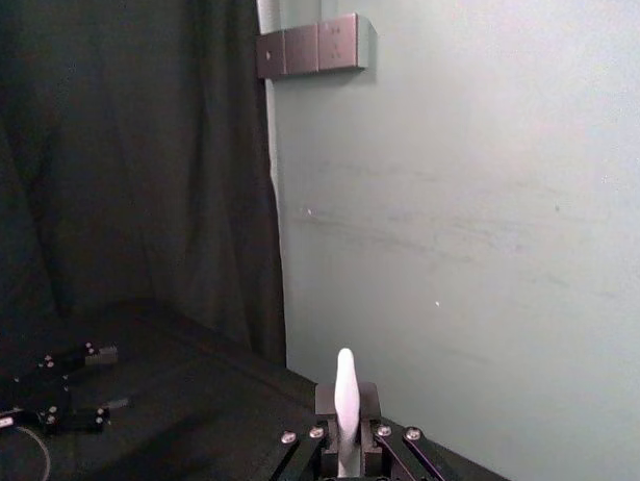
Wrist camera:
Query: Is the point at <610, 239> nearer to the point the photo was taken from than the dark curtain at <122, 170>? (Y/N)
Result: Y
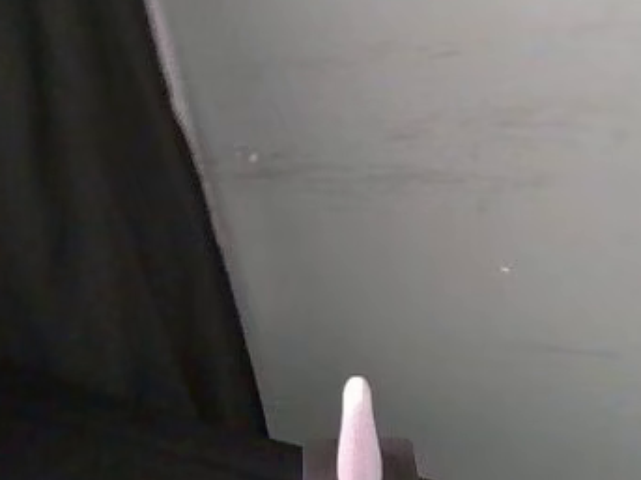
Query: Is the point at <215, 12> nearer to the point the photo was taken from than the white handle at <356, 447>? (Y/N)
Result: N
